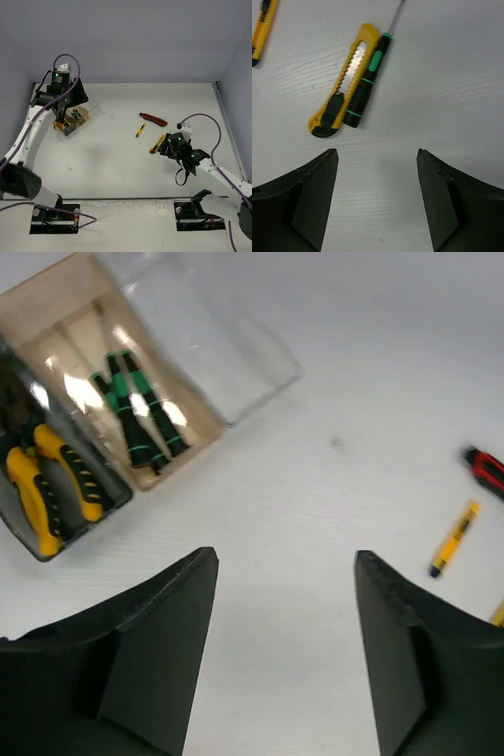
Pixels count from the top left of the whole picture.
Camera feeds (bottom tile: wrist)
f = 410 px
Moving straight along its axis, the tool tip reaches the level of the amber bin near x=48, y=326 after 23.9 centimetres.
The approach-axis offset between the TCP and the dark grey bin near x=0, y=410 is 16.9 centimetres.
From the hand's current position, the dark grey bin near x=0, y=410 is to the left.
Compared with the jaws, the amber bin near x=48, y=326 is off to the left.
